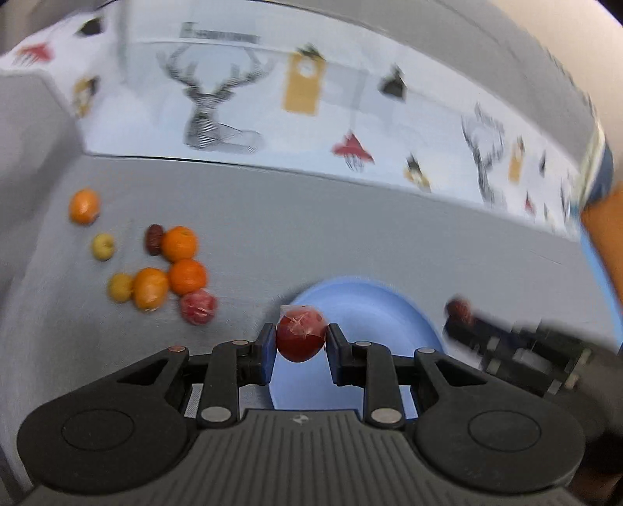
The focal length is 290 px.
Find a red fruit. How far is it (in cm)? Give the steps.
Position in the image: (301, 329)
Opposite edges: (297, 362), (304, 306)
Apparent span = √((304 − 297)² + (362 − 306)²) = 56 px
Actual span ≈ 3.0 cm
Depth = focal length × actual span / apparent span = 290 × 3.0 / 56 = 15.5 cm
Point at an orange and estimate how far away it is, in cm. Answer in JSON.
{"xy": [187, 274], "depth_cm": 25.0}
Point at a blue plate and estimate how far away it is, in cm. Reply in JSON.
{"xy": [366, 310], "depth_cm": 31.0}
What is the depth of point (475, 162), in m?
0.571
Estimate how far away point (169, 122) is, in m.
0.377
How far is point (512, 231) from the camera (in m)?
0.554
